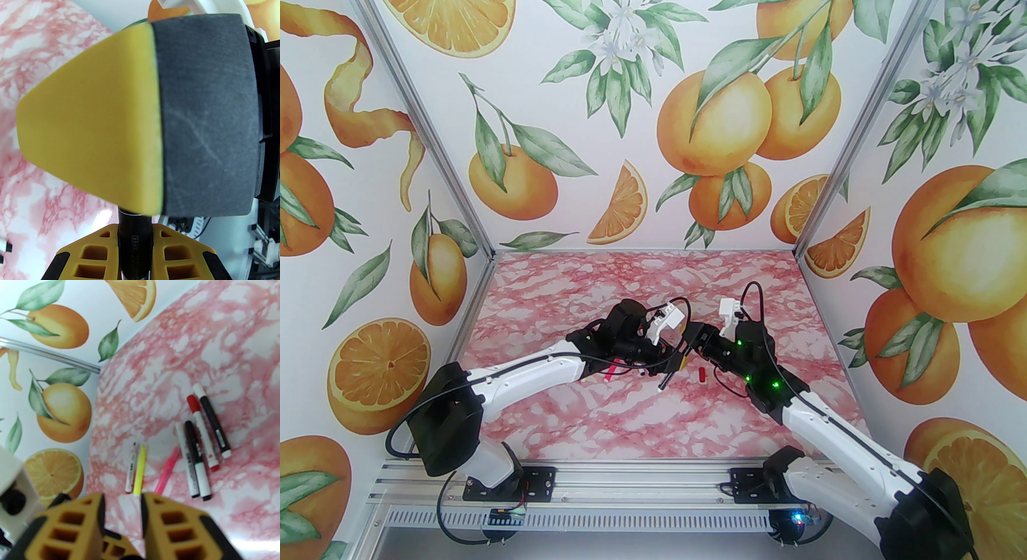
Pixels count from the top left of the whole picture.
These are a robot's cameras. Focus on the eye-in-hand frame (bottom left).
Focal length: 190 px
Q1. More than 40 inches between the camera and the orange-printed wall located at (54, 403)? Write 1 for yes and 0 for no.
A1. 0

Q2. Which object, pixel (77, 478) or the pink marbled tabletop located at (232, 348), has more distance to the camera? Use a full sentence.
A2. Between the pink marbled tabletop located at (232, 348) and pixel (77, 478), the one that lies farther from the camera is pixel (77, 478).

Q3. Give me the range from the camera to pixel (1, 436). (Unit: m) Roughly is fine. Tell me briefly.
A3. The range from the camera to pixel (1, 436) is 0.59 metres.

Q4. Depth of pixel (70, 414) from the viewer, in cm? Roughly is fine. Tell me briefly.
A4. Pixel (70, 414) sits 79 centimetres from the camera.

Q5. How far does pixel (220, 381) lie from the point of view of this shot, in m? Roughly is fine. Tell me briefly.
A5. The z-distance from the camera to pixel (220, 381) is 0.29 metres.

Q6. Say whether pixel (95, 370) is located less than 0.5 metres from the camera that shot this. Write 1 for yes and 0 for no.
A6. 0

